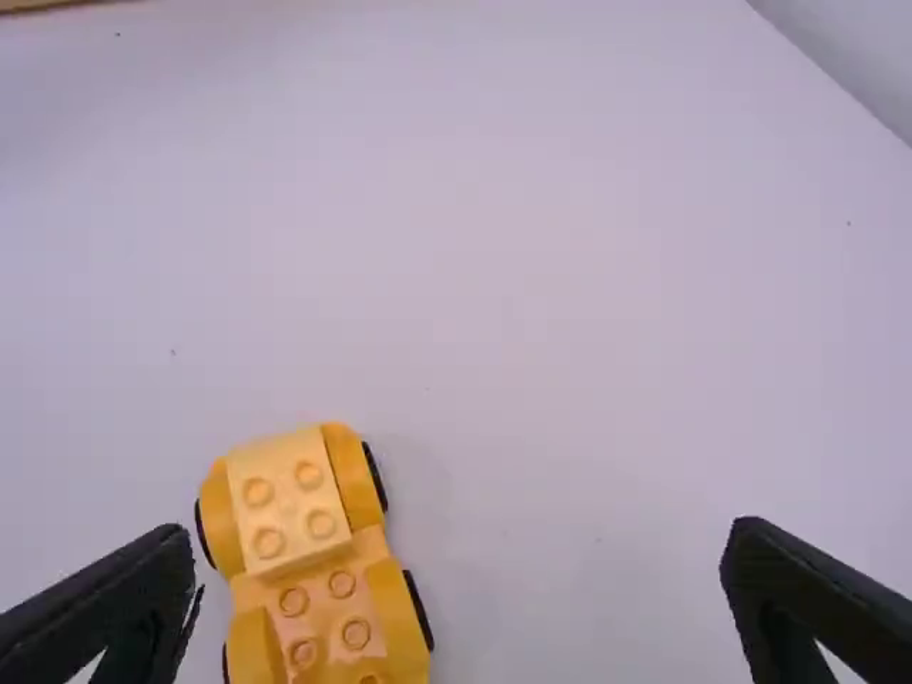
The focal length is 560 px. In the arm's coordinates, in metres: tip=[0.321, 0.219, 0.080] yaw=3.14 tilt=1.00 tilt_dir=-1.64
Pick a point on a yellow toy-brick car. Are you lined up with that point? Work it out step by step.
Yellow toy-brick car: at (292, 505)
Spot straight below the gripper: (432, 619)
Gap right in the image ≈ -0.045 m
Gap up in the image ≈ 0.029 m
Image right, in the arm's axes = (cos(yaw), sin(yaw)) = (cos(3.14), sin(3.14)) = (-1.000, 0.002)
Image up, in the arm's axes = (-sin(yaw), cos(yaw)) = (-0.002, -1.000)
Move = gap right · image right + gap up · image up = -0.045 · (-1.000, 0.002) + 0.029 · (-0.002, -1.000) = (0.045, -0.029) m
New position = tip + move = (0.321, 0.219) + (0.045, -0.029) = (0.366, 0.190) m
Distance to move = √(0.045² + (-0.029)²) = 0.054 m
Lined up (within 0.02 m)? 0.054 ≥ 0.02, so no
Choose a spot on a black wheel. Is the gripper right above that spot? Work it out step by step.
Black wheel: at (409, 580)
Spot straight below the gripper: (432, 619)
Gap right in the image ≈ -0.008 m
Gap up in the image ≈ 0.010 m
Image right, in the arm's axes = (cos(yaw), sin(yaw)) = (cos(3.14), sin(3.14)) = (-1.000, 0.002)
Image up, in the arm's axes = (-sin(yaw), cos(yaw)) = (-0.002, -1.000)
Move = gap right · image right + gap up · image up = -0.008 · (-1.000, 0.002) + 0.010 · (-0.002, -1.000) = (0.008, -0.010) m
New position = tip + move = (0.321, 0.219) + (0.008, -0.010) = (0.329, 0.209) m
Distance to move = √(0.008² + (-0.010)²) = 0.013 m
Lined up (within 0.02 m)? 0.013 < 0.02, so yes
